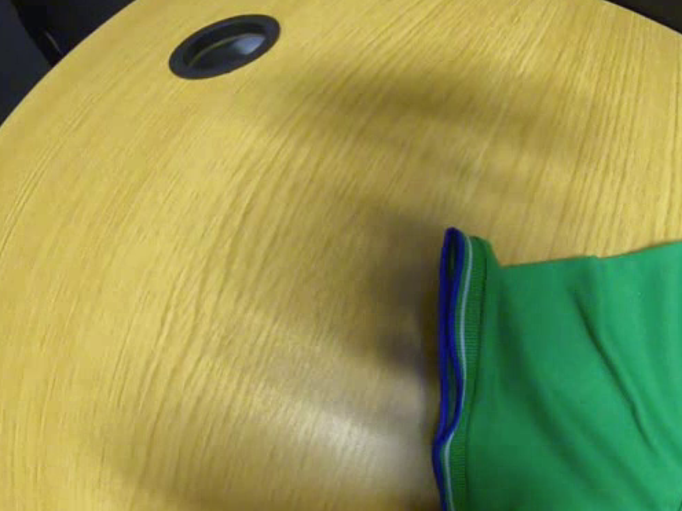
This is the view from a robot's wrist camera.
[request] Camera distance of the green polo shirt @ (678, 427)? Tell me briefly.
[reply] 10.9 cm, roughly.
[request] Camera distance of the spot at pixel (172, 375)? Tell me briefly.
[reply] 14.0 cm, roughly.
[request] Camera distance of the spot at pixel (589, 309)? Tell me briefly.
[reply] 13.0 cm, roughly.
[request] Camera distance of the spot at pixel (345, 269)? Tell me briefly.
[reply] 14.6 cm, roughly.
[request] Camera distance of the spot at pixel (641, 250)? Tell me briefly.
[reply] 13.7 cm, roughly.
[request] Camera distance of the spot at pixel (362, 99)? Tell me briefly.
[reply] 17.3 cm, roughly.
